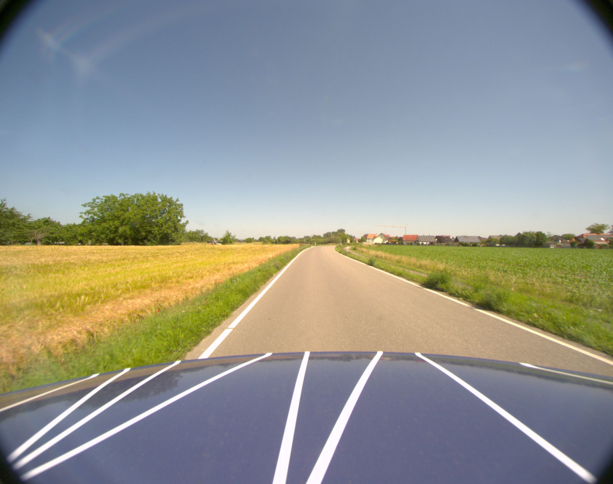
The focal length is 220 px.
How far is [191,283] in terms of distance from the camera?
8.98 meters

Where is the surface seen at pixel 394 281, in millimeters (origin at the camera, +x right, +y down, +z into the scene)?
(3837, 1621, 9541)

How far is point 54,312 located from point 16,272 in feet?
39.8

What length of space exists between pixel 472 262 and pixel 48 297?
34.1m

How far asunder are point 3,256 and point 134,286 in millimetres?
25599

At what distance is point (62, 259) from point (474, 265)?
3891cm

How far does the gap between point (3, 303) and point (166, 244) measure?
3754 cm

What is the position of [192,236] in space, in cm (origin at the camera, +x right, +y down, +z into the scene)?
(-3884, -250, 7233)

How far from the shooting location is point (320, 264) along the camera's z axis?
15.9 meters

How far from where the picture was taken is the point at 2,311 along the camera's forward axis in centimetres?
562

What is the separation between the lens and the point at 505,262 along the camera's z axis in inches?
1022

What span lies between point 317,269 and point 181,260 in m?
13.1

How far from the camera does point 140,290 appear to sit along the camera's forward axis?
24.6 feet

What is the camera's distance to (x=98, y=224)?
37.3 metres

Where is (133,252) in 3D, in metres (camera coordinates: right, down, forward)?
(-21.77, 1.01, 26.95)

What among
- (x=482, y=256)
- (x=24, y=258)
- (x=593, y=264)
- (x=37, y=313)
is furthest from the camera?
(x=482, y=256)

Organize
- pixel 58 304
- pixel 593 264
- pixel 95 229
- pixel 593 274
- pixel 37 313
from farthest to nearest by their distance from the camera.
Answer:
pixel 95 229 > pixel 593 264 > pixel 593 274 > pixel 58 304 > pixel 37 313

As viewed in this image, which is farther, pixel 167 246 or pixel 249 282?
pixel 167 246

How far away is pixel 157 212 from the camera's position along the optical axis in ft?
126

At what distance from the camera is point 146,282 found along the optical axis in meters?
9.29

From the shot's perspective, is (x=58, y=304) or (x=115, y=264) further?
(x=115, y=264)

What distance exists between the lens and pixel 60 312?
5186mm

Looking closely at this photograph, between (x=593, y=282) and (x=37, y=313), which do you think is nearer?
(x=37, y=313)
